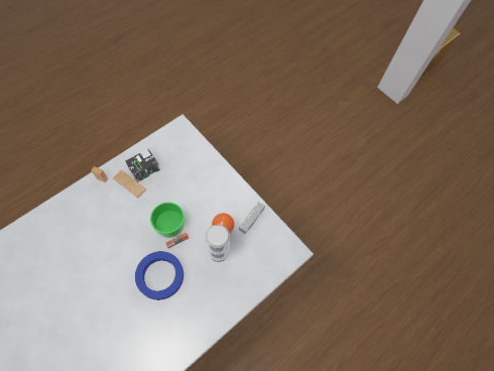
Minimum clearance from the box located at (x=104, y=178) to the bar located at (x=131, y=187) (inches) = 0.5
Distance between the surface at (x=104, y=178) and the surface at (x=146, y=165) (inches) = 4.6
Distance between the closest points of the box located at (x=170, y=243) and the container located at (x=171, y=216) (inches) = 0.3
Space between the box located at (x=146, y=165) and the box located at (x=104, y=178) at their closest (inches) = 2.3
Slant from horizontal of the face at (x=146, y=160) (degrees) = 1
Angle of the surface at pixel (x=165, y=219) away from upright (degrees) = 89
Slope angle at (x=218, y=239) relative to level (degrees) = 1
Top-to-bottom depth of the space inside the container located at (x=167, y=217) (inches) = 1.7
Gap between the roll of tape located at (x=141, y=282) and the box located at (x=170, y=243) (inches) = 0.5
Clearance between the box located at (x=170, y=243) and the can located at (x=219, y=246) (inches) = 2.3
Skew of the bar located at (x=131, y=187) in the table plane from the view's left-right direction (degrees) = 37
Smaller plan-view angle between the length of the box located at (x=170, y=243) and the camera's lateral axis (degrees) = 29
